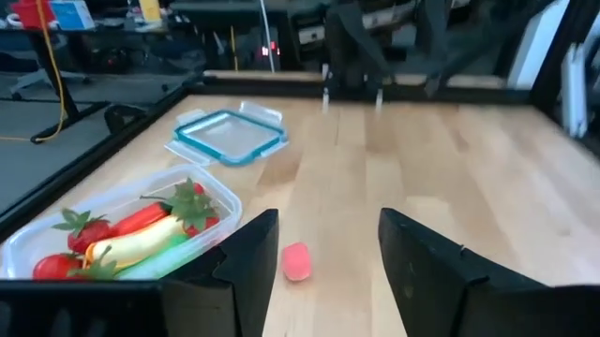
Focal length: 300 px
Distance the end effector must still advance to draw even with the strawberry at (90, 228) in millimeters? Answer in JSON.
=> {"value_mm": 133}
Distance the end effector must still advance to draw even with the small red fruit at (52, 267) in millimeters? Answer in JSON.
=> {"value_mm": 98}
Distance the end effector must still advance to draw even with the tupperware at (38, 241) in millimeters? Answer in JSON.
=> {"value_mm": 124}
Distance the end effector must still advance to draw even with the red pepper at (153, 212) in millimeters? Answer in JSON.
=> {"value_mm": 173}
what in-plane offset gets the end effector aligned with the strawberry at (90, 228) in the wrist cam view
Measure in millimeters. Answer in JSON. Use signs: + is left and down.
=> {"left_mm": 197, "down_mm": 82}
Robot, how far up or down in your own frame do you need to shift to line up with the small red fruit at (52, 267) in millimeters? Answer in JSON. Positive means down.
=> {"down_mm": 95}
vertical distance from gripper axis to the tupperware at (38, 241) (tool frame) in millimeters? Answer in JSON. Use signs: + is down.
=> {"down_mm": 89}
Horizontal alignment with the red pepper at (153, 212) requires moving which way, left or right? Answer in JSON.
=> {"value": "left"}
